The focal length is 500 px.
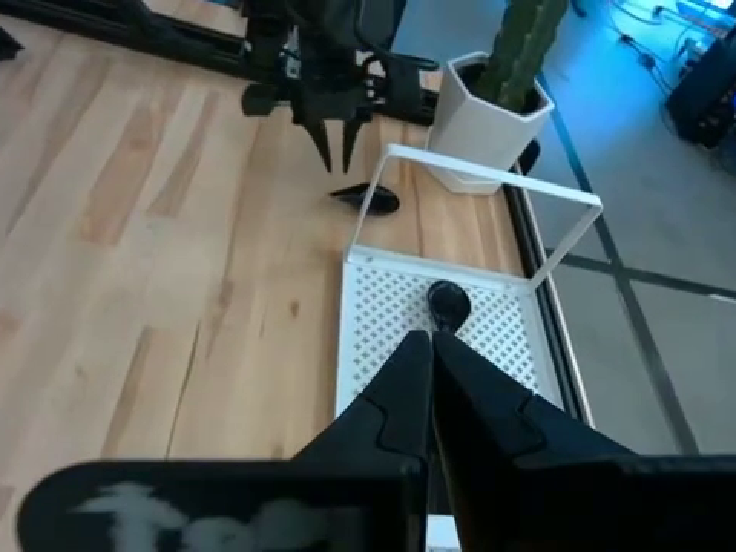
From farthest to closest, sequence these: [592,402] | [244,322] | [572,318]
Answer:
[572,318] > [592,402] > [244,322]

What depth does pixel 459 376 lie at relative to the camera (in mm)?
83

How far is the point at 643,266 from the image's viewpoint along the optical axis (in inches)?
87.14

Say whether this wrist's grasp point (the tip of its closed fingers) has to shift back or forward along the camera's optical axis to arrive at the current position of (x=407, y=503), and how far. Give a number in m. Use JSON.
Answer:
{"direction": "back", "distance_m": 0.071}

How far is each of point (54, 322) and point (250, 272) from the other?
16.9 centimetres

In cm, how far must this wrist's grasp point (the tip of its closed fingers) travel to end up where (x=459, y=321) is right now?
41.9

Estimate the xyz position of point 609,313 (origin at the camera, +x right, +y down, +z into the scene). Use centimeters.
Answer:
(96.6, 15.0, 194.5)

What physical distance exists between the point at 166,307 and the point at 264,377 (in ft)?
0.36

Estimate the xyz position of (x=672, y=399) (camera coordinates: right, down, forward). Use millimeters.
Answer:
(1109, 450, 1754)

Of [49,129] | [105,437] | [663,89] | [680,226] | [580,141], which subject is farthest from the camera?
[663,89]

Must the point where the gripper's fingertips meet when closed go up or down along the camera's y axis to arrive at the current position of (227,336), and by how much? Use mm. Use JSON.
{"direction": "down", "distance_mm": 36}

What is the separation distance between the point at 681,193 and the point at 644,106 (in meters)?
0.98

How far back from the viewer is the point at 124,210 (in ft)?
1.66

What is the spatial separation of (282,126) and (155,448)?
436 mm

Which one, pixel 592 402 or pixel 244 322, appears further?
pixel 592 402

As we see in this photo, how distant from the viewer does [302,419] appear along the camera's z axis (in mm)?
424

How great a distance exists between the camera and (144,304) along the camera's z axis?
45.0 centimetres

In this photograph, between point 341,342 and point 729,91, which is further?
point 729,91

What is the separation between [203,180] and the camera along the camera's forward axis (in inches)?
22.15

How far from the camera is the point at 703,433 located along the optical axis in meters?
1.70

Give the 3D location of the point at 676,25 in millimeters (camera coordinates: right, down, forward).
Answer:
(2609, -2117, 4046)

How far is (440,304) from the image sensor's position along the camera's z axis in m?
0.52

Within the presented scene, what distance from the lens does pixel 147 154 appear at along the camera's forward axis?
56.4 centimetres

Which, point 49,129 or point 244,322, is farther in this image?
point 49,129

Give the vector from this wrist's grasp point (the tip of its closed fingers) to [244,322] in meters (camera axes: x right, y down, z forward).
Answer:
(-0.129, 0.025, 0.358)

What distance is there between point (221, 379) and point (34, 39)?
1.700 ft

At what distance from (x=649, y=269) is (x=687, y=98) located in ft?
5.94
